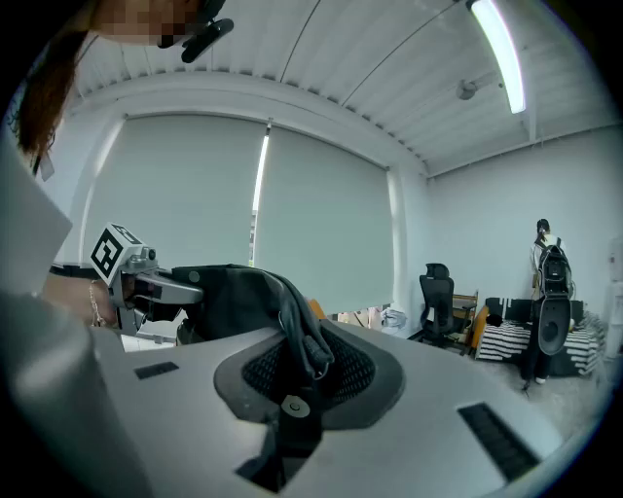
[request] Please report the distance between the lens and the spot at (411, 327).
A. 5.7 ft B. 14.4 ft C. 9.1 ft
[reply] A
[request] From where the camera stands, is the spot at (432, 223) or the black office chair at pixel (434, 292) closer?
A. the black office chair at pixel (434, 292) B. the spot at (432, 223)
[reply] A
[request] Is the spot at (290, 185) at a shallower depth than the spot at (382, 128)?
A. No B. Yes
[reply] B
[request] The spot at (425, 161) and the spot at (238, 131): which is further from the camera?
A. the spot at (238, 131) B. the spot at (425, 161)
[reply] B
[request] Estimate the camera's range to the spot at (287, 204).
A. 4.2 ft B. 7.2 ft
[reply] A
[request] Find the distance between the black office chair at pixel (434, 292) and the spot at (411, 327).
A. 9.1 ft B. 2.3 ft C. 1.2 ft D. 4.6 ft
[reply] B
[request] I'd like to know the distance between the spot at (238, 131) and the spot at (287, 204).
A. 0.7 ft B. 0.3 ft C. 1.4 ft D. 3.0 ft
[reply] D
